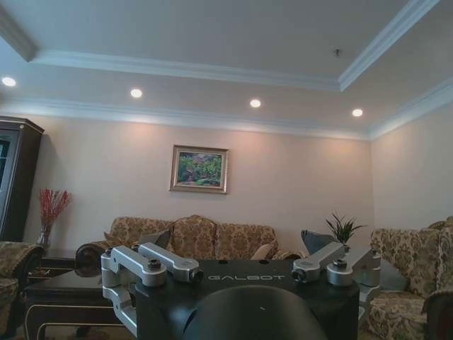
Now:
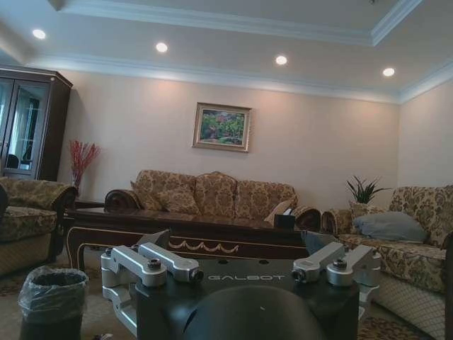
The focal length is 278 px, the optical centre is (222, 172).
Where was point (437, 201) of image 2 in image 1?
[413, 246]
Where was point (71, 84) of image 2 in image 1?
[43, 130]
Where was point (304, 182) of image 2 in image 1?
[283, 221]
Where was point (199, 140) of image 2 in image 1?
[177, 183]
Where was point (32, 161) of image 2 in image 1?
out of view
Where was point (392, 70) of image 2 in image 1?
[360, 111]
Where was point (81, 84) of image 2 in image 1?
[52, 129]
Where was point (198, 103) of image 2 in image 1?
[174, 146]
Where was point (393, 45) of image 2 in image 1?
[359, 91]
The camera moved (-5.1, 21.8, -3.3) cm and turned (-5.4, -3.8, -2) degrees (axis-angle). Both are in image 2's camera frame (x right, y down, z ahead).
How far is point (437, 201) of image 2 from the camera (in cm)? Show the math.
Same point in image 1: (413, 246)
Lens distortion: small
Corrected for the turn = (413, 246) rotated by (5.4, 3.8, 2) degrees = (434, 229)
Disparity in y = 229 − 201 = 28 px
Pixels from centre = 229 − 172 = 57 px
Depth = (focal length × move down − pixels from centre × move ahead) ÷ disparity = (278 × 21.8 − 57 × (-3.3)) ÷ 28 = (6060.4 − (-188.1)) ÷ 28 = 6248.5 ÷ 28 = 223.2 cm
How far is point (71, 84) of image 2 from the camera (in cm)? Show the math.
Same point in image 1: (43, 130)
Lens distortion: small
Corrected for the turn = (43, 130) rotated by (5.4, 3.8, 2) degrees = (67, 99)
Disparity in y = 99 − 84 = 15 px
Pixels from centre = 99 − 172 = -73 px
Depth = (focal length × move down − pixels from centre × move ahead) ÷ disparity = (278 × 21.8 − (-73) × (-3.3)) ÷ 15 = (6060.4 − 240.9) ÷ 15 = 5819.5 ÷ 15 = 388.0 cm
